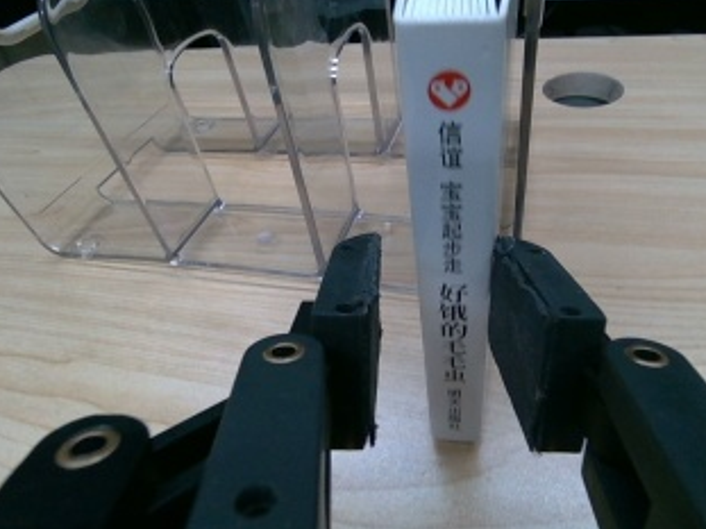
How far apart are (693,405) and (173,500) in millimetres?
63

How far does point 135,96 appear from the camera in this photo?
0.211 meters

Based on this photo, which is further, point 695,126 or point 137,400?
point 695,126

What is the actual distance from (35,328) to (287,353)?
215 mm

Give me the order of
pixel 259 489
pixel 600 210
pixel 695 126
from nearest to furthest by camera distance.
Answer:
pixel 259 489 < pixel 600 210 < pixel 695 126

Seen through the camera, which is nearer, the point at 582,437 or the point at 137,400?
the point at 582,437

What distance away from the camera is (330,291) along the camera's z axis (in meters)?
0.082

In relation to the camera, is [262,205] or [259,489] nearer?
[259,489]

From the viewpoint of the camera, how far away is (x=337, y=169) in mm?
215

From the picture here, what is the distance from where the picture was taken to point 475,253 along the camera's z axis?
0.093m

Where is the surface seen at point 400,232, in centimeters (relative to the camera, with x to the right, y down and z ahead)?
(2.3, -1.5, 23.8)

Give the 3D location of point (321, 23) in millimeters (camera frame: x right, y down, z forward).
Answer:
(-12, -94, 192)

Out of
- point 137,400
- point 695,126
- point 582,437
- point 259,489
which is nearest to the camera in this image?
point 259,489

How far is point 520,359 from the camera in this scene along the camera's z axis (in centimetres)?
8.2

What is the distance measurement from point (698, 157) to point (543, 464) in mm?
190

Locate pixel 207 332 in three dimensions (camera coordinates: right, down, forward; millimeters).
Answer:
(-61, 29, 217)

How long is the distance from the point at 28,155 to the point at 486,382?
0.242m

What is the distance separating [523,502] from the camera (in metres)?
0.144

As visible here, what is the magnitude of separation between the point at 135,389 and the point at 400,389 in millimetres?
106

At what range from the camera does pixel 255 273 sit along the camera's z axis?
238 millimetres

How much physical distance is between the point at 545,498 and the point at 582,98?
0.879 ft

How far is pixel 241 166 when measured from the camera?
1.016 ft

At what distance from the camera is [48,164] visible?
26.5cm
